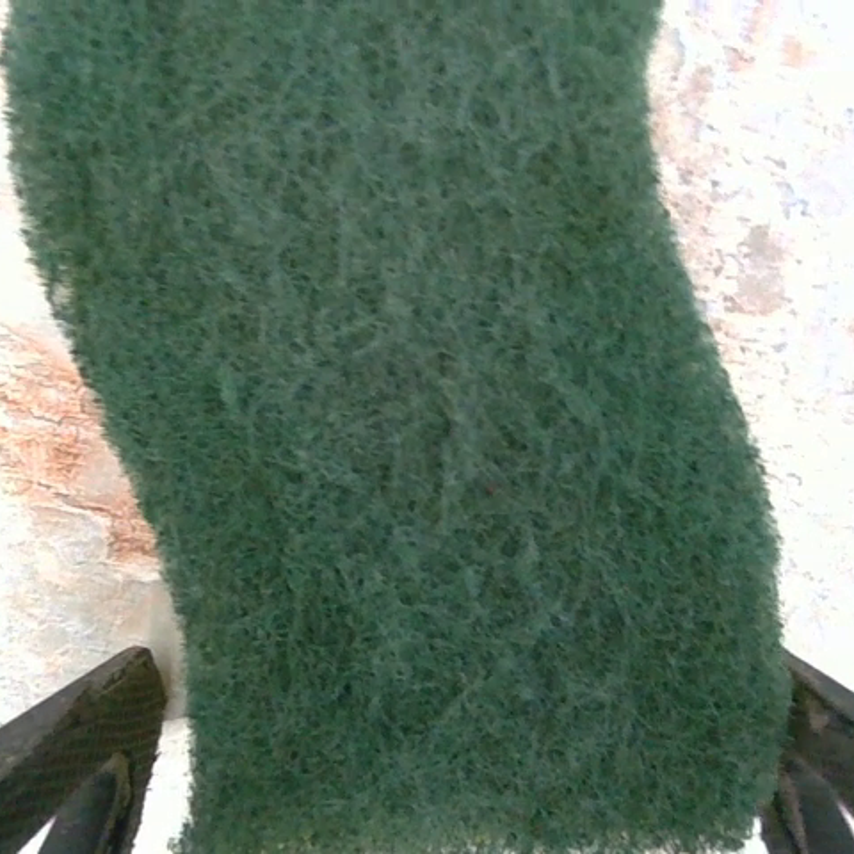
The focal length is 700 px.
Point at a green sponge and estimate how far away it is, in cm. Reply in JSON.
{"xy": [351, 241], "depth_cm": 7.0}
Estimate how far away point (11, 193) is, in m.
0.091
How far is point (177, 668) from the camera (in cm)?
9.8
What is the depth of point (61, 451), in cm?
9.5
